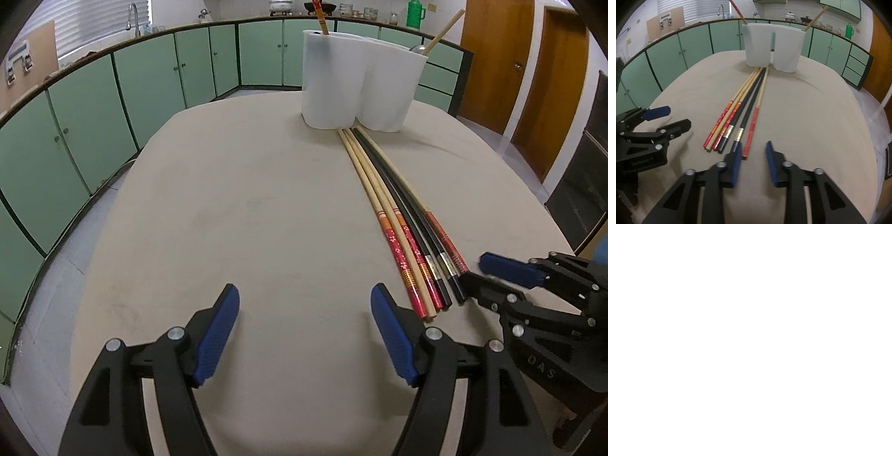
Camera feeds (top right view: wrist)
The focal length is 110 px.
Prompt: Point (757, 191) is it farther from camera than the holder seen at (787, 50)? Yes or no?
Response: No

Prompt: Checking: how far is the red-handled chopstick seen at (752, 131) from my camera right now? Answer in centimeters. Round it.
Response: 13 centimeters

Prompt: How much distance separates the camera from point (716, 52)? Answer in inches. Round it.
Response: 49 inches

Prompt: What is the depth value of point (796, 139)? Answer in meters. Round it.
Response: 0.13 meters

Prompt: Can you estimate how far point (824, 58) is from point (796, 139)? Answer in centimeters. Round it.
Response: 201 centimeters

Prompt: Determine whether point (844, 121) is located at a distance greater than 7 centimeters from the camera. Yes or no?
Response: Yes

